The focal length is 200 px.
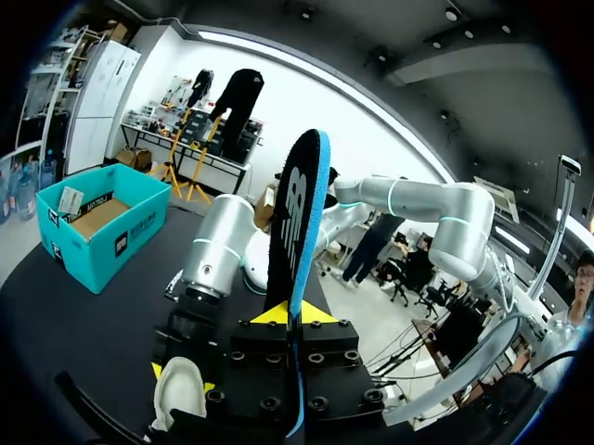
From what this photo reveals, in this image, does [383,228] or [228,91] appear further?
[383,228]

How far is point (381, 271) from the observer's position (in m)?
3.333

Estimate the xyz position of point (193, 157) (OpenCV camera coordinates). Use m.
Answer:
(-1.647, -1.132, 2.718)

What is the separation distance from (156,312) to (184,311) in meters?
0.177

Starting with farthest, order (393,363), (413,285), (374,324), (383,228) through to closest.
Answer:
(413,285)
(383,228)
(374,324)
(393,363)

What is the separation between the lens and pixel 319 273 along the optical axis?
102.56 inches

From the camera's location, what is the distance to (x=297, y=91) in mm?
2515

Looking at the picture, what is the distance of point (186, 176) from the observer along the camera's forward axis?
2828 mm

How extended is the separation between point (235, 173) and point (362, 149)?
214.7 cm

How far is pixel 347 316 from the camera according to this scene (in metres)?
1.982

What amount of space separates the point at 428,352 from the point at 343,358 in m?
2.912

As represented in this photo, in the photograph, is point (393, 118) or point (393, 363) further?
point (393, 118)

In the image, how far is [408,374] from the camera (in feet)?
4.382

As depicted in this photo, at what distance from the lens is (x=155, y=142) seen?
2.438m

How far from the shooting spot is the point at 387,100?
238.1cm

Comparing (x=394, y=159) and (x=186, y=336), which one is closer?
(x=186, y=336)

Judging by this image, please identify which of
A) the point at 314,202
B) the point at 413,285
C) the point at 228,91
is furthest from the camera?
the point at 413,285

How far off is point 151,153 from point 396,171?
439.9 cm

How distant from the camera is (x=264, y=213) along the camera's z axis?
2.418 meters

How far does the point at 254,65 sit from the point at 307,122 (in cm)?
133.3

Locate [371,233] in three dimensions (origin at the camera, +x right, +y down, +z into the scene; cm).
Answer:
(101.7, 8.0, 248.8)

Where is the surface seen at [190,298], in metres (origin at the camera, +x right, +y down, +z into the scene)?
(-0.173, 0.117, 0.275)

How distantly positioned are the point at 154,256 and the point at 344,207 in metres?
0.605
